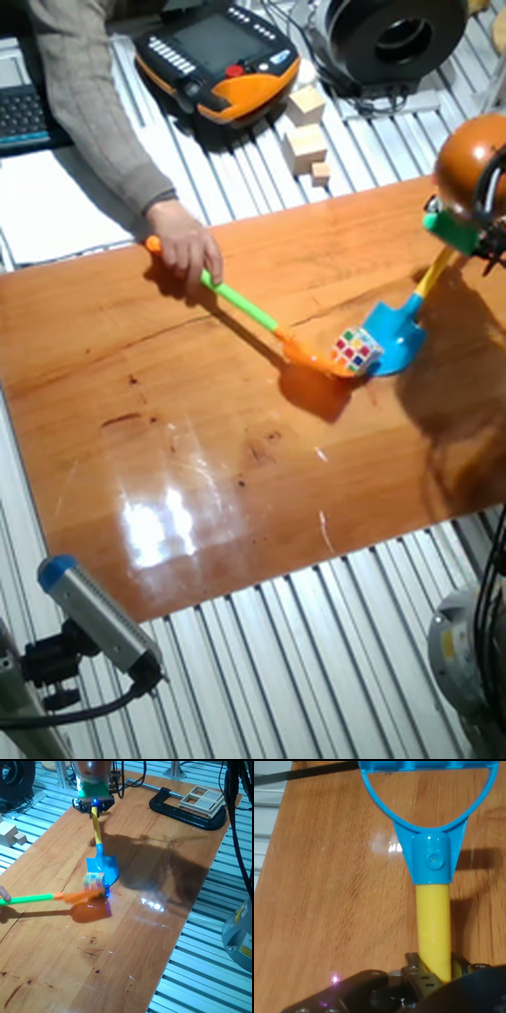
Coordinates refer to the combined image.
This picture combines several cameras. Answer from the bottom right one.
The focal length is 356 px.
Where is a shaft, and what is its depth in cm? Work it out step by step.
Position in the image: (433, 921)
Edges: (418, 934), (451, 932)
Size in pixels = √((451 - 418)² + (934 - 932)²) = 33 px
Real size ≈ 1.6 cm
Distance from the camera = focal length × real size / size in pixels = 356 × 1.6 / 33 = 17.3 cm
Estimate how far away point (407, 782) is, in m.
0.43
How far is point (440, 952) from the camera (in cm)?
16.8
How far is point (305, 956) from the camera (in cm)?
35.4
